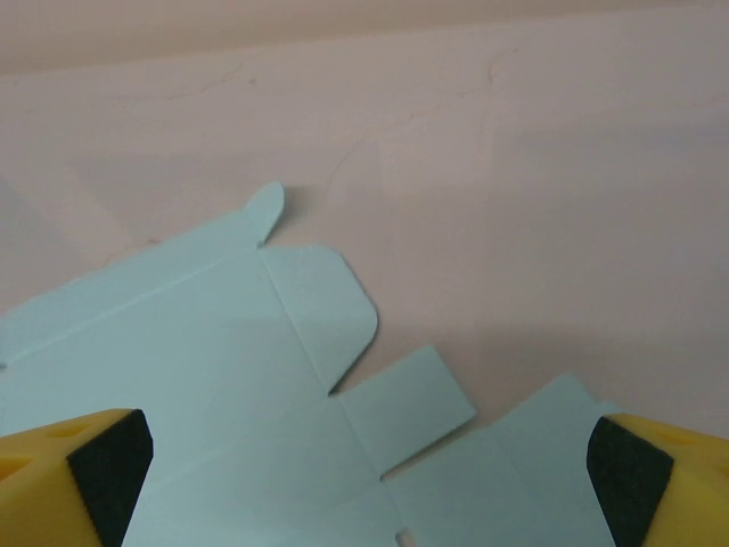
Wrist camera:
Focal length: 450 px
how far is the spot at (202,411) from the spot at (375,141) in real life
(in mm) 192 millimeters
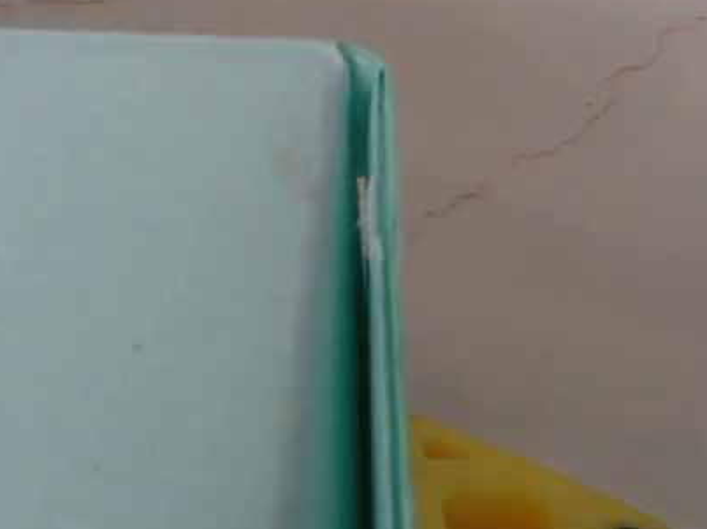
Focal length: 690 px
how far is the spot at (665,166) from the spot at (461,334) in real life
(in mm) 70 millimeters
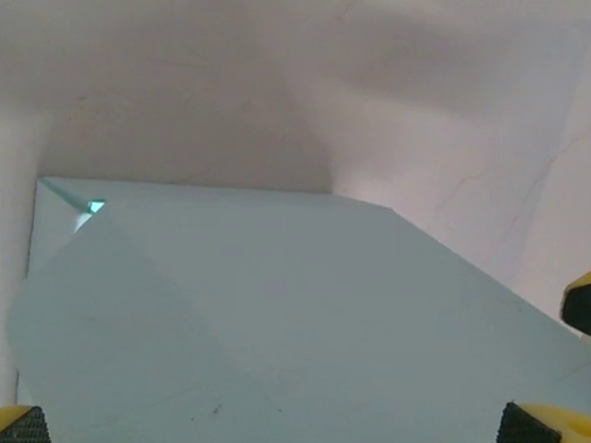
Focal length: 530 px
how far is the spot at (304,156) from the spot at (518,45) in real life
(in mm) 204 millimeters
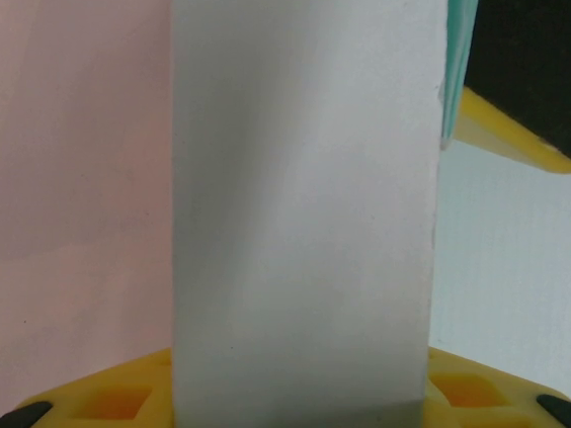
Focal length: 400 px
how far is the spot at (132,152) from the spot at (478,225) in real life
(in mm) 145 millimeters
